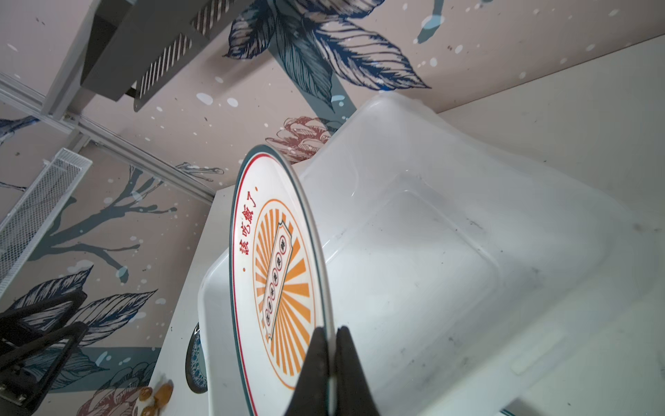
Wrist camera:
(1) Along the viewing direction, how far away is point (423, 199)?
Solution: ~38.9 centimetres
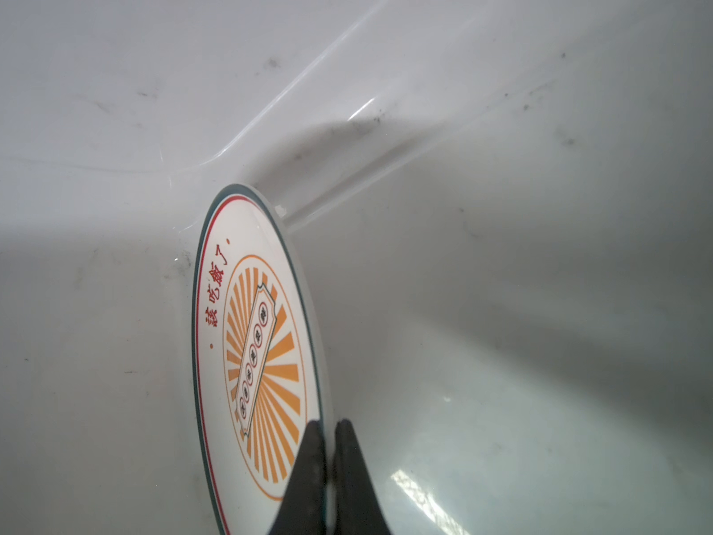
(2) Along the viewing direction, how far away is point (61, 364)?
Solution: ~16.5 centimetres
